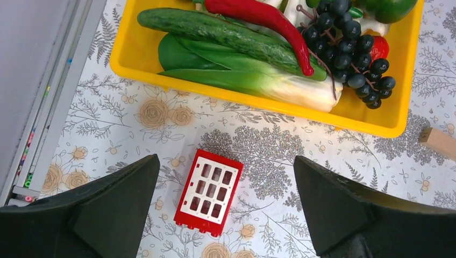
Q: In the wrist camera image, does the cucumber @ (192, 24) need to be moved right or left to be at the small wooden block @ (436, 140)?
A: right
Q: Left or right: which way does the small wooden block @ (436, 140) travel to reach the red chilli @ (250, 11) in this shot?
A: left
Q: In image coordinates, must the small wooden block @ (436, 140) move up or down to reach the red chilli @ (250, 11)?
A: up
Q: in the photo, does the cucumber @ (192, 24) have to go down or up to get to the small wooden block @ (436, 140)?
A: down
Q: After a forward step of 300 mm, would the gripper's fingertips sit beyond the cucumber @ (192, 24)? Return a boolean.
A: true
